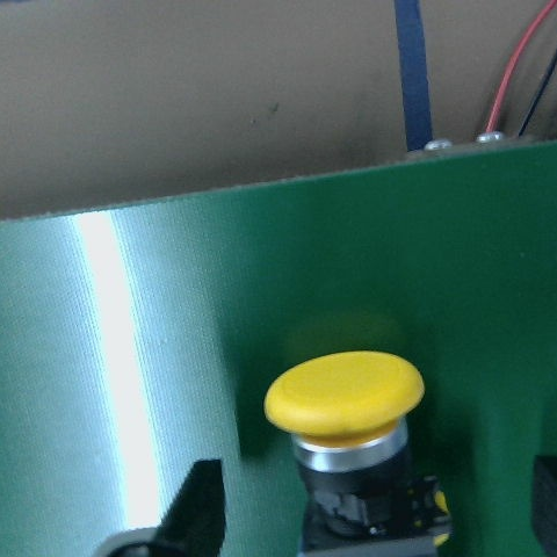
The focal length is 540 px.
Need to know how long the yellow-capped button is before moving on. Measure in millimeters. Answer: 40
